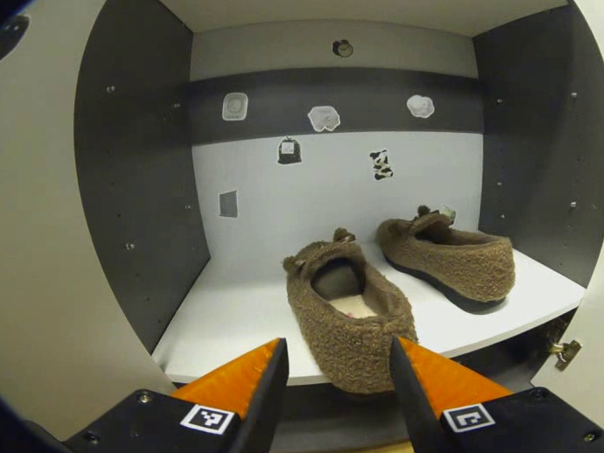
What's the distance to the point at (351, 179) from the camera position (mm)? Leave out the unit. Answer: 421
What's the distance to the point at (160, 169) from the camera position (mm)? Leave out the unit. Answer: 298
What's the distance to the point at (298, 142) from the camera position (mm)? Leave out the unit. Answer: 397
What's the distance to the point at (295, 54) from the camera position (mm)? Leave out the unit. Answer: 346
